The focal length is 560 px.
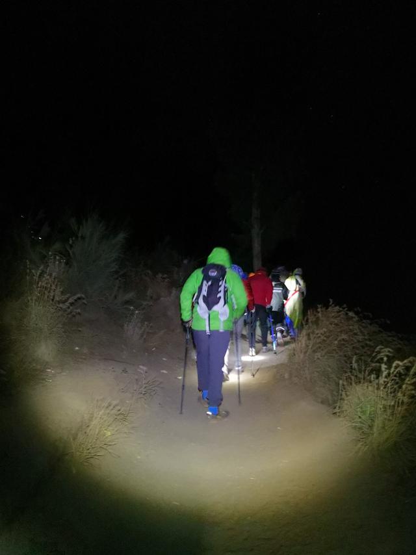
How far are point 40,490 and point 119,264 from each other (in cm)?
982

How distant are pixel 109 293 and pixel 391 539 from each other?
774 centimetres

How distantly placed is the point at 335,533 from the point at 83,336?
5.53m

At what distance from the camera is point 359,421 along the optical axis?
5.67 metres

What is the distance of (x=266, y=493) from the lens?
4.98m

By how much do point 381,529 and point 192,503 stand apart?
1599 millimetres

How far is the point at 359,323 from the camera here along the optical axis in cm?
912

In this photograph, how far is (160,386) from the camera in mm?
8273

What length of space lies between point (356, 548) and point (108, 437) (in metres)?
2.64

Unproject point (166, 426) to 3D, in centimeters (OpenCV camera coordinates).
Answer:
(-49, 177, 664)

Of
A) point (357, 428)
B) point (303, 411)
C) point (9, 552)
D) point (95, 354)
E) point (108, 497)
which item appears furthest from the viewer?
point (95, 354)

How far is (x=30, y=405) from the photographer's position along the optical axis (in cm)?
569

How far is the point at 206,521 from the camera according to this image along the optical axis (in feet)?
14.9

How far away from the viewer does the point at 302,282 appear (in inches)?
532

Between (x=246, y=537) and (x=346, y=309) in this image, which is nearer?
(x=246, y=537)

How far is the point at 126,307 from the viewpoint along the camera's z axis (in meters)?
11.3

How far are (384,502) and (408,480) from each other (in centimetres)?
37

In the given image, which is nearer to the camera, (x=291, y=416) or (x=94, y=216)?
(x=291, y=416)

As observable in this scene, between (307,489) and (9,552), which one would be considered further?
(307,489)

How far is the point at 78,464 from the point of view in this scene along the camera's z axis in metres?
4.96

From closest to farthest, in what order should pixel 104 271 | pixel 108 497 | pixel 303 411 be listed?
pixel 108 497, pixel 303 411, pixel 104 271

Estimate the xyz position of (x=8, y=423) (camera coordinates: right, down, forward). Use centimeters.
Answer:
(-183, 134, 512)

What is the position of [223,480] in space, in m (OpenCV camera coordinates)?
(0.15, 1.93, 5.31)
